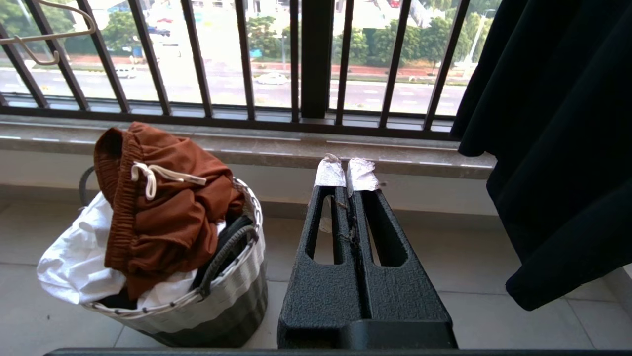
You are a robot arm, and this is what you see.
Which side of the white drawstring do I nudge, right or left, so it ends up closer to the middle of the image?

left

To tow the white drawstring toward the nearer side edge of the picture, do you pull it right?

no

